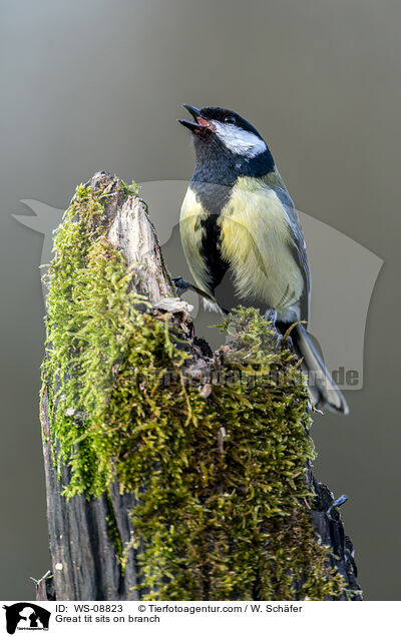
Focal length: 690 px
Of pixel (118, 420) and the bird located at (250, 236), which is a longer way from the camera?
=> The bird located at (250, 236).
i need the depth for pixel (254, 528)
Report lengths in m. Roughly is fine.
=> 0.21 m.
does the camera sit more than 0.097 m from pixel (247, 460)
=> Yes.
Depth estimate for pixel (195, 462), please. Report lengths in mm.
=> 213 mm.
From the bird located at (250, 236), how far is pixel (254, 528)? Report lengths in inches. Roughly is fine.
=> 5 in.
